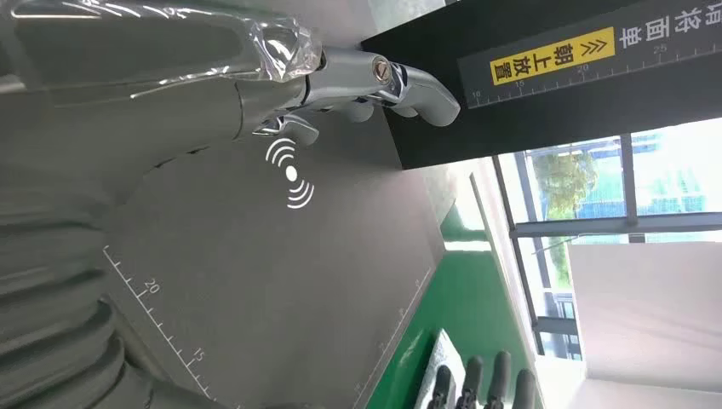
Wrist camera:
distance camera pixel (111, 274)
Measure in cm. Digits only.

15.9

